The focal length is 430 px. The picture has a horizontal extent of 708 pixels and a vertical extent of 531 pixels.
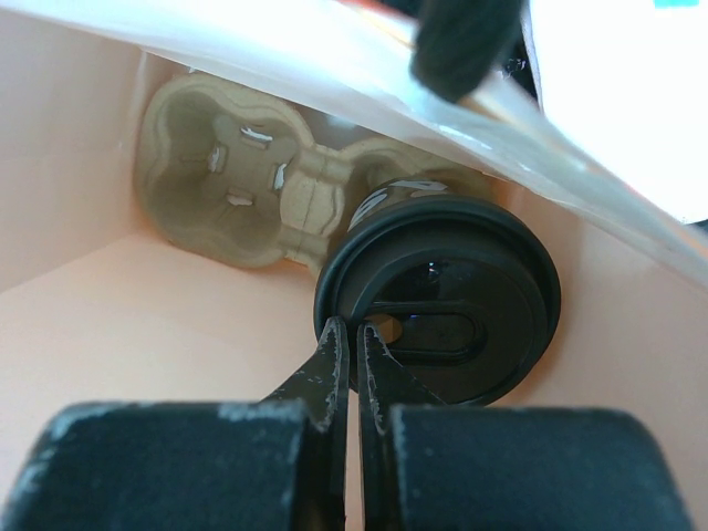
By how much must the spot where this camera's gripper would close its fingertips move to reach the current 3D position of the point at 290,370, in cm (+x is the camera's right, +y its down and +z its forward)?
(-3.4, 3.3, 8.0)

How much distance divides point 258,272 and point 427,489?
0.892 ft

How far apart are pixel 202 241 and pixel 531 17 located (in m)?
0.23

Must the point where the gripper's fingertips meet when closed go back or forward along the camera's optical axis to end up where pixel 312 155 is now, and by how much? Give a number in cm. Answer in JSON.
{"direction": "forward", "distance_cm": 10.9}

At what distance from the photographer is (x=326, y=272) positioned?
14.9 cm

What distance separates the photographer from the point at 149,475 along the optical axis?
31mm

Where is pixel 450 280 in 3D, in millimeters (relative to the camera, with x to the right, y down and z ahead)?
(31, 3, 144)

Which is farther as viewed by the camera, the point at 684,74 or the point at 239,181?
the point at 239,181

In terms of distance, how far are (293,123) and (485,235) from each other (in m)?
0.15

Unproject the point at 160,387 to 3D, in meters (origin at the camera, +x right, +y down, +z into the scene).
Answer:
(-0.089, 0.053, 0.193)

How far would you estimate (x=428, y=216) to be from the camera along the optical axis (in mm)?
145

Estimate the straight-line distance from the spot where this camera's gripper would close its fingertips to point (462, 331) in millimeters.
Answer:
39

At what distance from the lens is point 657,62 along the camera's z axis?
22.6 centimetres

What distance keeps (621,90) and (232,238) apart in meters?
0.25

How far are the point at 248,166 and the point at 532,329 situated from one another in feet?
0.72

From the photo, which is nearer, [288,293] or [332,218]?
[332,218]

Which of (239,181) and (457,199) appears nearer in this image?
(457,199)

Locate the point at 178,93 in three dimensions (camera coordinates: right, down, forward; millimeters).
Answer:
(-103, -101, 246)

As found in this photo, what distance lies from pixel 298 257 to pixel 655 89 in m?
0.22

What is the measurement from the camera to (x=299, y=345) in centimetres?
24.8

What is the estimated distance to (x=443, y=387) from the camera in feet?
0.52

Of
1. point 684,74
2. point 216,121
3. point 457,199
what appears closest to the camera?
point 457,199

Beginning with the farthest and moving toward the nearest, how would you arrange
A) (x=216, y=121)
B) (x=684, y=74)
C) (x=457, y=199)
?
(x=216, y=121), (x=684, y=74), (x=457, y=199)

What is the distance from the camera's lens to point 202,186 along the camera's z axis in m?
0.28

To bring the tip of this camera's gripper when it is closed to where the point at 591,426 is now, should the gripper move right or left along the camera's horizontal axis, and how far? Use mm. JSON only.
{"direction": "right", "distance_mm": 20}

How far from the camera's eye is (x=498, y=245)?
0.467 ft

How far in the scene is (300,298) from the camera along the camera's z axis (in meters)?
0.29
